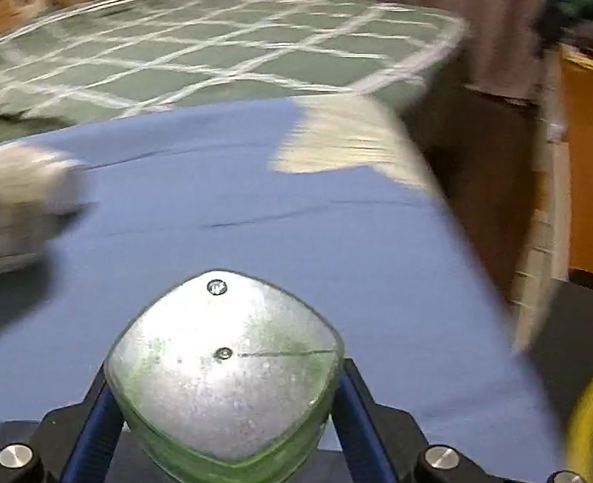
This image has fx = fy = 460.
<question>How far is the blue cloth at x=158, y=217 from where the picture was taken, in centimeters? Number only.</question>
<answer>29.8</answer>
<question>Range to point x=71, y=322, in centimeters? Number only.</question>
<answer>22.6</answer>
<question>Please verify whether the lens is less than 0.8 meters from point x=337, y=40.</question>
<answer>No.</answer>
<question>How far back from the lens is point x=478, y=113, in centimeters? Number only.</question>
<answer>247.5</answer>
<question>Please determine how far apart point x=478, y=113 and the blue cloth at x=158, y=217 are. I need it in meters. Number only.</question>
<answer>2.587</answer>
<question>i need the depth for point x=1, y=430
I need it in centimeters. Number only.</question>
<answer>16.9</answer>
